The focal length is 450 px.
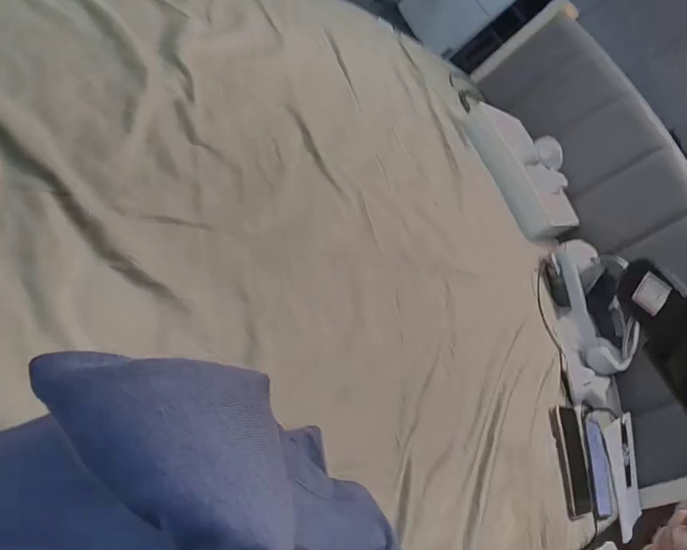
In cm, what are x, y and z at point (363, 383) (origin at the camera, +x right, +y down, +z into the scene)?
(1.8, 8.9, 36.7)

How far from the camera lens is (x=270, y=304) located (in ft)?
1.13

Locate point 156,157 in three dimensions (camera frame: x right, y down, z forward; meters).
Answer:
(-0.150, -0.102, 0.344)

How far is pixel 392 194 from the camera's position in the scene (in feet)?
1.84

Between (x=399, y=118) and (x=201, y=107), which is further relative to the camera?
(x=399, y=118)

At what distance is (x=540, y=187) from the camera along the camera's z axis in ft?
2.77

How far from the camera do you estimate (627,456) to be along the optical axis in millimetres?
718

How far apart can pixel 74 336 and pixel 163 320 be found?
0.203 ft

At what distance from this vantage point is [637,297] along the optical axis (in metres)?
0.24

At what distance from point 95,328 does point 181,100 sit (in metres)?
0.26

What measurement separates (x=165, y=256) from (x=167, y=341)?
6.7 centimetres

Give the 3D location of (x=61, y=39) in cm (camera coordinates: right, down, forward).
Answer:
(-25.7, -24.4, 34.6)

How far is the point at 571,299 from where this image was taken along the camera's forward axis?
29.87 inches

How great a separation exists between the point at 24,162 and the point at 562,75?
117.8cm

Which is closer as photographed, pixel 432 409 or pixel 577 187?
pixel 432 409

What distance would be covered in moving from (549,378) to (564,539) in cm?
23.5

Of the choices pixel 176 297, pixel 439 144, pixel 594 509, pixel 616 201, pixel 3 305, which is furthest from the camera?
pixel 616 201

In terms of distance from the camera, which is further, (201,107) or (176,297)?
(201,107)

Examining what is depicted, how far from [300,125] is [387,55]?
48.5cm

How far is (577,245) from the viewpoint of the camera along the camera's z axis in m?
0.82

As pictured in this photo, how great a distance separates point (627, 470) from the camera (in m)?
0.70

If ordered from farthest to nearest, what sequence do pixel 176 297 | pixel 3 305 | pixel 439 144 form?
pixel 439 144 > pixel 176 297 > pixel 3 305

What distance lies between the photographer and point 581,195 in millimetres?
958
